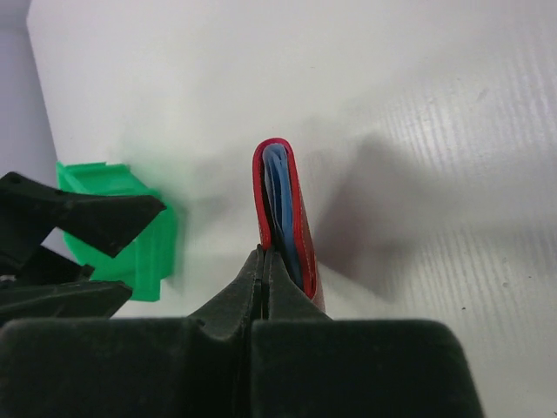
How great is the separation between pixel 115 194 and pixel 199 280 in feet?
0.44

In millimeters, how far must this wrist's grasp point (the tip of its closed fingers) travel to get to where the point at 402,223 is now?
92

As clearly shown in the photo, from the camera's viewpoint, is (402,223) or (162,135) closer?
(402,223)

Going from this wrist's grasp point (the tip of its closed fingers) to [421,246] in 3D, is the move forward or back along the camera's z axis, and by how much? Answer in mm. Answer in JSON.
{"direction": "forward", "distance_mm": 44}

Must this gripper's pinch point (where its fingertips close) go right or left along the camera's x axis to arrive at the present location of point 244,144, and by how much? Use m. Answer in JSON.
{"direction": "left", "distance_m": 0.024}

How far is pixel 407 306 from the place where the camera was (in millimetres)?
205

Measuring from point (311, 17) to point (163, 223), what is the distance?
252 mm

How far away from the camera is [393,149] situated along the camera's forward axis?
0.641 feet

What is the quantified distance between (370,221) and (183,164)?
226 mm

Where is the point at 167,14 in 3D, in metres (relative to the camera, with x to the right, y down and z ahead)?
(-0.113, -0.196, 0.337)

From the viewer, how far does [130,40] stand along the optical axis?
1.319ft

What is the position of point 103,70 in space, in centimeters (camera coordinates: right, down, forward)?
(-25.0, -19.8, 47.6)

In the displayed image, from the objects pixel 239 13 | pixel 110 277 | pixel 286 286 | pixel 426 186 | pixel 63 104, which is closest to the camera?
pixel 286 286

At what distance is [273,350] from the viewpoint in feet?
0.11

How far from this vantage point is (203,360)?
0.138 ft

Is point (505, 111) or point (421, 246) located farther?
point (421, 246)

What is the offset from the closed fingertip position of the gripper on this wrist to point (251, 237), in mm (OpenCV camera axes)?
(-20, 4, 153)

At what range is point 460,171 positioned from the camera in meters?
0.17

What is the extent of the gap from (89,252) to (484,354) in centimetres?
44.6

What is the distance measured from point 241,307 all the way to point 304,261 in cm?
6.6

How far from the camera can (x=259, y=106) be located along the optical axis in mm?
267

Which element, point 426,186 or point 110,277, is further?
point 110,277

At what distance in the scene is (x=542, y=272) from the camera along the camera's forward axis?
154 mm

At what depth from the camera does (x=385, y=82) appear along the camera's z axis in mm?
192

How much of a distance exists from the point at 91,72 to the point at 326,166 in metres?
0.46

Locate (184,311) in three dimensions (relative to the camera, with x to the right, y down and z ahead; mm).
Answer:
(-118, 123, 419)

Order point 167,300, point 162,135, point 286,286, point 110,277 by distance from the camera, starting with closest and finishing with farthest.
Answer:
point 286,286, point 162,135, point 110,277, point 167,300
